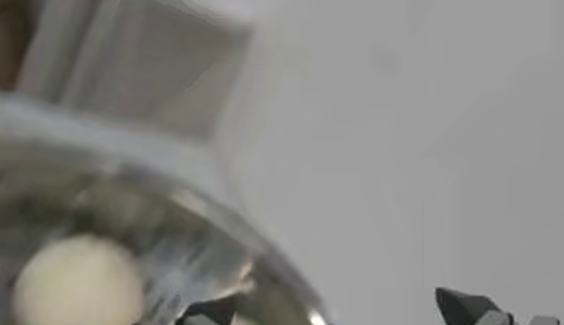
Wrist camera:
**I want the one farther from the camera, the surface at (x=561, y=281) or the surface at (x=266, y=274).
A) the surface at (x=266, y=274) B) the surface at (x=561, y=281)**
B)

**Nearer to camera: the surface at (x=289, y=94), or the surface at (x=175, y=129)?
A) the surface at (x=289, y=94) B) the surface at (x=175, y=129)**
A)

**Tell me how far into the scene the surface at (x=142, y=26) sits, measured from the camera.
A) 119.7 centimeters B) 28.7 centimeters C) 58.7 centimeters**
A)

